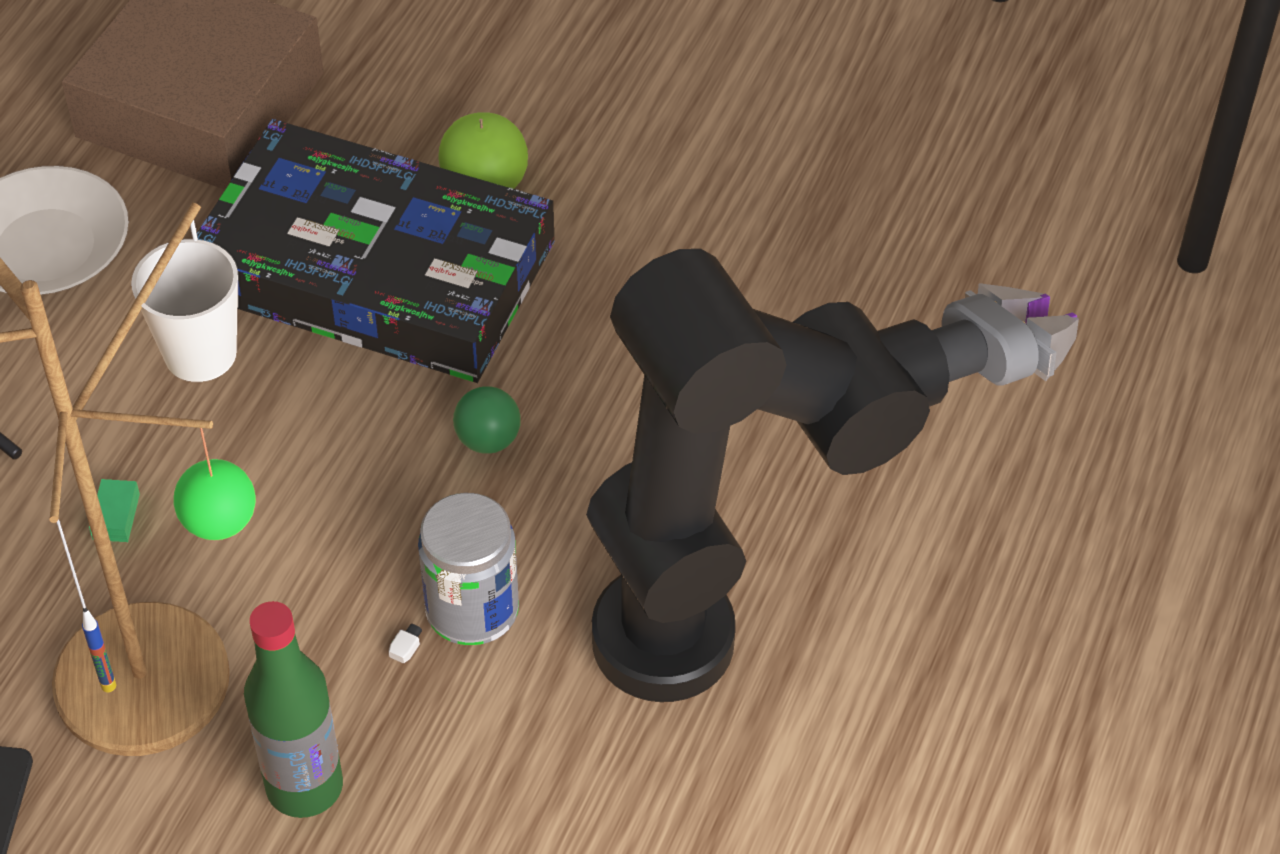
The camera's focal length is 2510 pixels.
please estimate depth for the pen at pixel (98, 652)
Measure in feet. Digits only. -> 5.8
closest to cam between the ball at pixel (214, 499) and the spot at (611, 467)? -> ball at pixel (214, 499)
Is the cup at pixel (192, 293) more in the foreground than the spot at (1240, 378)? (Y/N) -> Y
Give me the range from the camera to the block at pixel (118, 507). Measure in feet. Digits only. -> 6.8
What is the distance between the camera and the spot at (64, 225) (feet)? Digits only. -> 7.5
